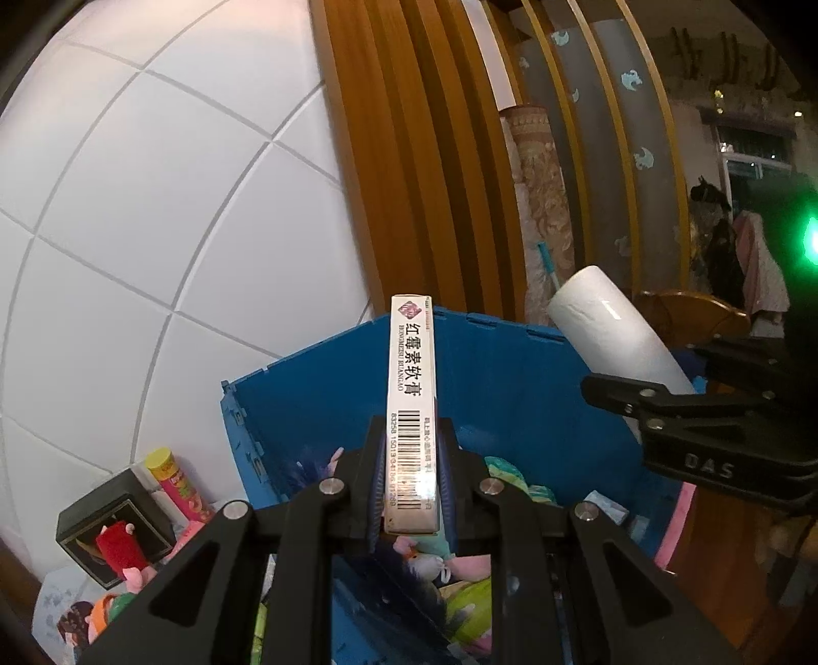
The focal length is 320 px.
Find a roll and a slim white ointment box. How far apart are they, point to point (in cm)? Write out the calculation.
Roll: at (614, 333), depth ≈ 13.5 cm
Slim white ointment box: at (412, 389), depth ≈ 11.7 cm
Difference in the image plane ≈ 10.6 cm
Depth difference = 13.5 − 11.7 = 1.8 cm
Straight-line distance = √(difference in the image plane² + depth difference²) = √(10.6² + 1.8²) = 10.8 cm
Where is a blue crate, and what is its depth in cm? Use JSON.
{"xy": [512, 369], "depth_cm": 46.7}
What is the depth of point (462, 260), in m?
0.75
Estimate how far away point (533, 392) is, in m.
0.44
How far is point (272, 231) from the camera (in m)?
0.59
